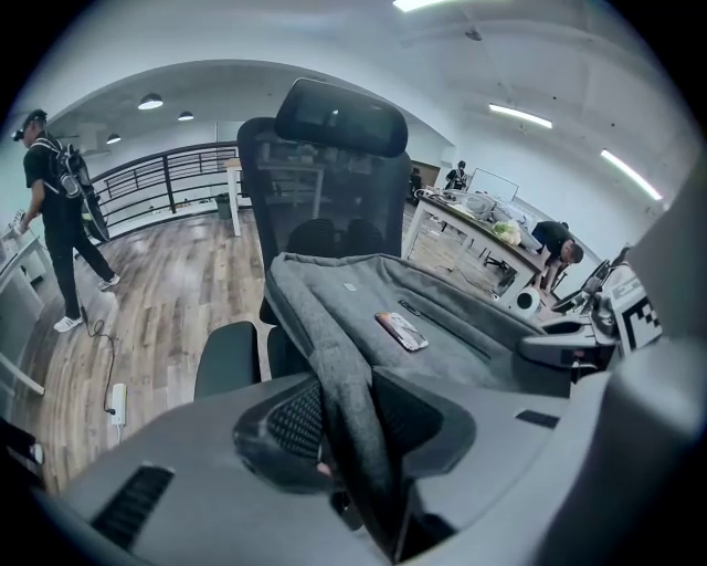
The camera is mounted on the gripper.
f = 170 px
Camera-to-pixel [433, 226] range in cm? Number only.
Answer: 332.6
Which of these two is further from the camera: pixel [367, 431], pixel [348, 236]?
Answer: pixel [348, 236]
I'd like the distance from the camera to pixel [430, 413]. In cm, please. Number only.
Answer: 5.8
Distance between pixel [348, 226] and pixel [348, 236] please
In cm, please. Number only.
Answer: 2.8
